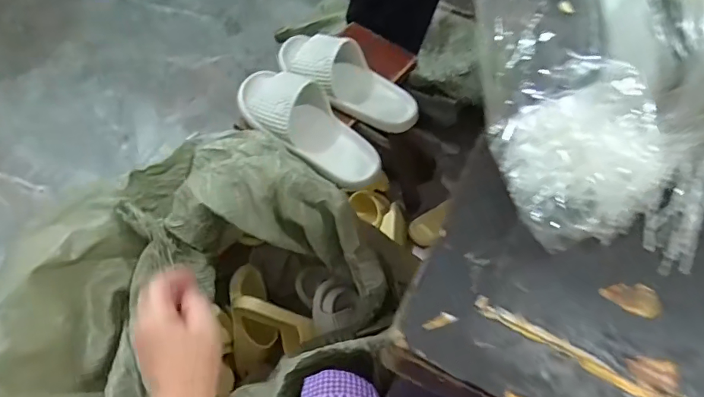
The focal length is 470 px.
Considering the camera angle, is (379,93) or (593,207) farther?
(379,93)

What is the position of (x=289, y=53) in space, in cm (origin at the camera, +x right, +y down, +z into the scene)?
(-11.5, -26.5, 86.6)

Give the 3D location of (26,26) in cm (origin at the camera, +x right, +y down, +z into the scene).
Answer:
(-137.5, -72.6, 199.6)

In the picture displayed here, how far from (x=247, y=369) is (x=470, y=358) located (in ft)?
2.89

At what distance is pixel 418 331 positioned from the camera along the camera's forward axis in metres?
0.27

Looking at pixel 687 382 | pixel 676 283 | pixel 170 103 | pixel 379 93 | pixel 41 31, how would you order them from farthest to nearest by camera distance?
pixel 41 31 → pixel 170 103 → pixel 379 93 → pixel 676 283 → pixel 687 382

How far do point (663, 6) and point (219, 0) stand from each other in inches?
67.16

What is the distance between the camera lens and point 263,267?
1.02 metres

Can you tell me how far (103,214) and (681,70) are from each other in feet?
2.49

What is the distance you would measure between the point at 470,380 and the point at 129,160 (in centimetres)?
141.3

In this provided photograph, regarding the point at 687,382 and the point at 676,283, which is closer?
the point at 687,382

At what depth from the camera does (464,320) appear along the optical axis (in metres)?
0.27

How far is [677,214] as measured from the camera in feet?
0.94

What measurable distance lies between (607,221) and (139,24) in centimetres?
190.6

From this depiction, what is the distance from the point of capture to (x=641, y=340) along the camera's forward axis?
26.9 cm

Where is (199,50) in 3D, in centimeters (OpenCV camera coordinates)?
(-56.7, -54.9, 176.1)

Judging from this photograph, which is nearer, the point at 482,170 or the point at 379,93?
the point at 482,170

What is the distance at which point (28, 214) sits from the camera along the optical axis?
134.7 cm

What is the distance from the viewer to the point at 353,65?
2.790ft

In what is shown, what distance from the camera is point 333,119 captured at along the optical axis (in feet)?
2.58

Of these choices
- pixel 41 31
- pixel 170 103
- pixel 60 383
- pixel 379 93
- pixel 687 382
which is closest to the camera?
pixel 687 382

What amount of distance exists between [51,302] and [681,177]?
2.549 feet

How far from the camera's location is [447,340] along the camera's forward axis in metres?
0.26
